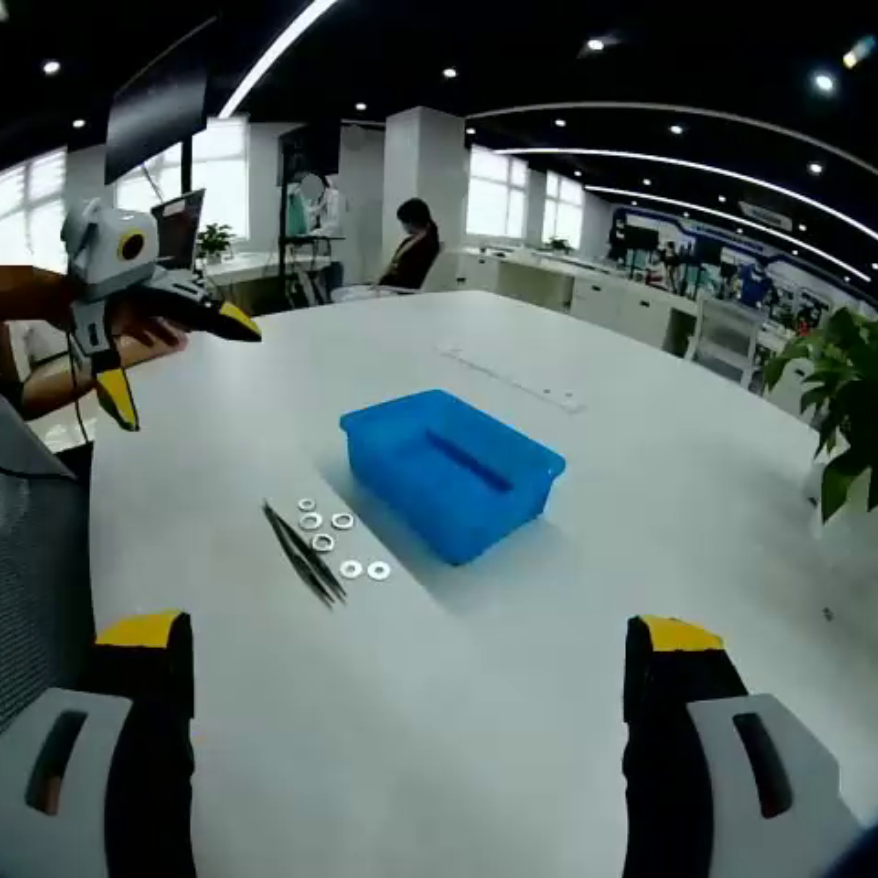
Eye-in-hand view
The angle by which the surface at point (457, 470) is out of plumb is 88°.
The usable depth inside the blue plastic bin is 0.050 metres.
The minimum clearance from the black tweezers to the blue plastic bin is 0.068 metres.
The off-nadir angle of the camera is 59°.
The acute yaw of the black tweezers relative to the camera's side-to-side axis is 41°.
